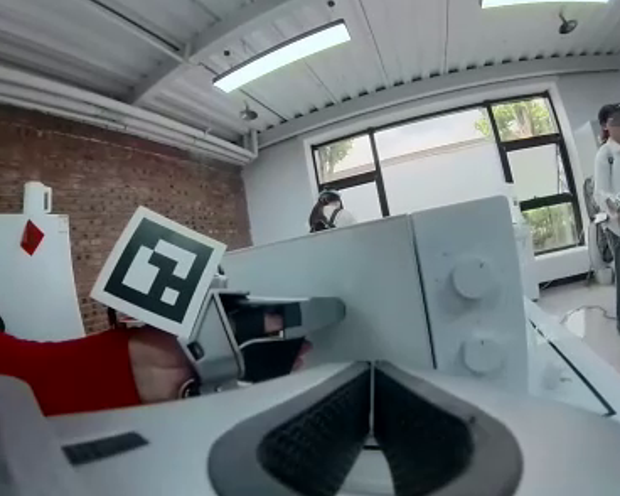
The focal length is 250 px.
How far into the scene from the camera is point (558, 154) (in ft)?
7.109

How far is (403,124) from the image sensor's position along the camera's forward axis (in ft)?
9.980

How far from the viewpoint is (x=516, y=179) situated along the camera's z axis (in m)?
2.463

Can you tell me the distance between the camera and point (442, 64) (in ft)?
7.457

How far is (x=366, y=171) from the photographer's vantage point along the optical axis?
3300 millimetres

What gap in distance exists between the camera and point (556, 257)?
2104 mm

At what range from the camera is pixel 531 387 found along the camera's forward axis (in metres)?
0.232

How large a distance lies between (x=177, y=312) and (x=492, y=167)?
3535 millimetres

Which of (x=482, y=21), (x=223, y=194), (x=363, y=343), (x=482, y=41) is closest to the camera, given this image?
(x=363, y=343)

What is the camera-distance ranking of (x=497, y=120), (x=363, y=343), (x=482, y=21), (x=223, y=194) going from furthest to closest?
(x=223, y=194)
(x=497, y=120)
(x=482, y=21)
(x=363, y=343)

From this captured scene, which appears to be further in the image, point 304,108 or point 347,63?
point 304,108

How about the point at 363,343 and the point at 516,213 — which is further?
the point at 516,213

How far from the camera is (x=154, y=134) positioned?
8.360 feet

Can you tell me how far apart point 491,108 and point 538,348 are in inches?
139.70

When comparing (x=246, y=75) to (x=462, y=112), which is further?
(x=462, y=112)

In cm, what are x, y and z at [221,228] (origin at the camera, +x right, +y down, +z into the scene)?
(-118.7, -25.1, 344.7)

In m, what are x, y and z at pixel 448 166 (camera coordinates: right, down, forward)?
(1.743, -1.060, 2.826)

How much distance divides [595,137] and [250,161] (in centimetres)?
448.7

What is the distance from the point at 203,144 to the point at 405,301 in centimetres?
337.0

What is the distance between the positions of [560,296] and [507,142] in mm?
2022

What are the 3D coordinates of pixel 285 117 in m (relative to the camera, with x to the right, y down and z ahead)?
(-0.390, -1.783, 3.327)

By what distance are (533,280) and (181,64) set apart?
383.2 centimetres

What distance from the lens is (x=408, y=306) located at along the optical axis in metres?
0.242
